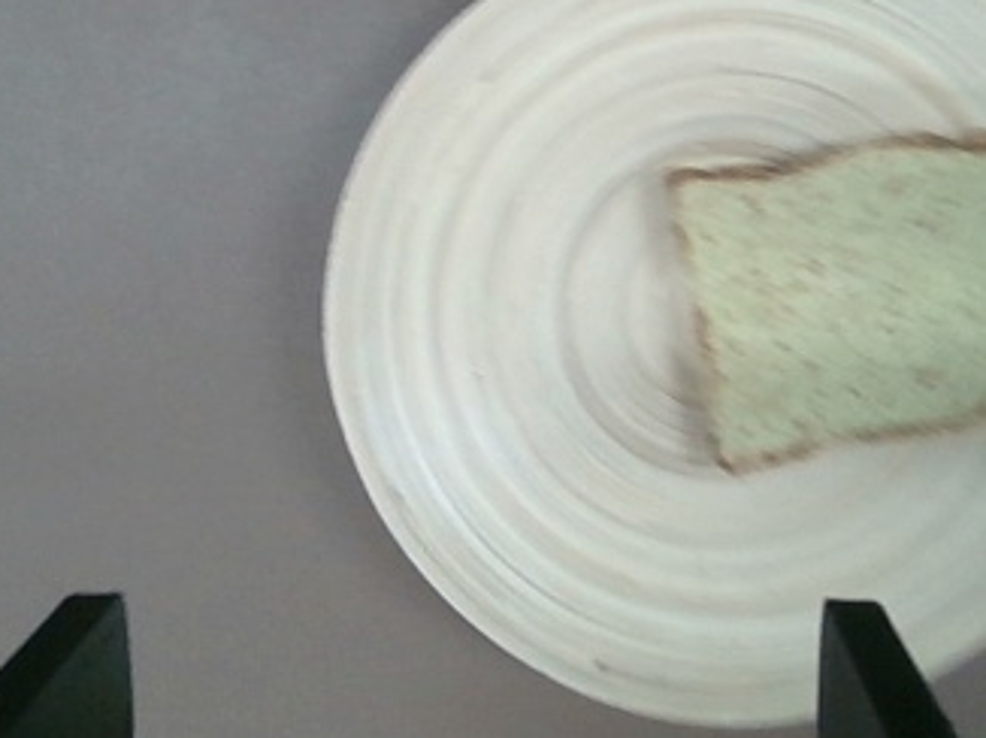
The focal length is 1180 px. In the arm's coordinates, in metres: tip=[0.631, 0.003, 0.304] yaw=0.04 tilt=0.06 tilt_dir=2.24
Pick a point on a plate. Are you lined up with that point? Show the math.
Plate: pixel (509, 319)
Spot straight below the gripper: (551, 353)
Error right in the image ~ -0.016 m
Error up in the image ~ 0.014 m
Image right, in the arm's axes = (cos(yaw), sin(yaw)) = (cos(0.04), sin(0.04)) = (0.999, 0.040)
Image up, in the arm's axes = (-sin(yaw), cos(yaw)) = (-0.040, 0.999)
Move = error right * image right + error up * image up = -0.016 * (0.999, 0.040) + 0.014 * (-0.040, 0.999) = (-0.017, 0.013) m
Goal = tip + move = (0.631, 0.003) + (-0.017, 0.013) = (0.614, 0.016) m
Length of the move = sqrt((-0.017)**2 + 0.013**2) = 0.021 m
Lined up (within 0.02 m)? 0.021 >= 0.02, so no
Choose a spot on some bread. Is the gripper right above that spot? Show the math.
Bread: pixel (890, 288)
Spot straight below the gripper: (551, 353)
Error right in the image ~ 0.126 m
Error up in the image ~ 0.026 m
Image right, in the arm's axes = (cos(yaw), sin(yaw)) = (cos(0.04), sin(0.04)) = (0.999, 0.040)
Image up, in the arm's axes = (-sin(yaw), cos(yaw)) = (-0.040, 0.999)
Move = error right * image right + error up * image up = 0.126 * (0.999, 0.040) + 0.026 * (-0.040, 0.999) = (0.125, 0.031) m
Goal = tip + move = (0.631, 0.003) + (0.125, 0.031) = (0.756, 0.034) m
Length of the move = sqrt(0.125**2 + 0.031**2) = 0.129 m
Lined up (within 0.02 m)? 0.129 >= 0.02, so no
